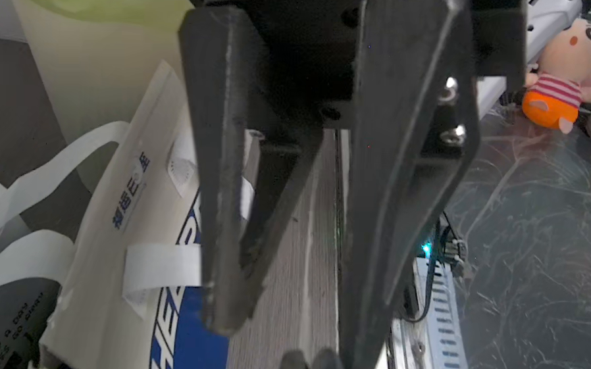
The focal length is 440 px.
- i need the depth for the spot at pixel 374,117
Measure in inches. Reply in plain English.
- 3.9 inches or so.
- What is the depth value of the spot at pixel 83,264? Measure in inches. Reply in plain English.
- 8.6 inches or so.
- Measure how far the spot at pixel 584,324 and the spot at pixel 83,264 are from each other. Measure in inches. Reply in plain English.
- Just about 21.6 inches.
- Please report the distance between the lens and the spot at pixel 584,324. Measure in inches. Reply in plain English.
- Depth: 20.9 inches.
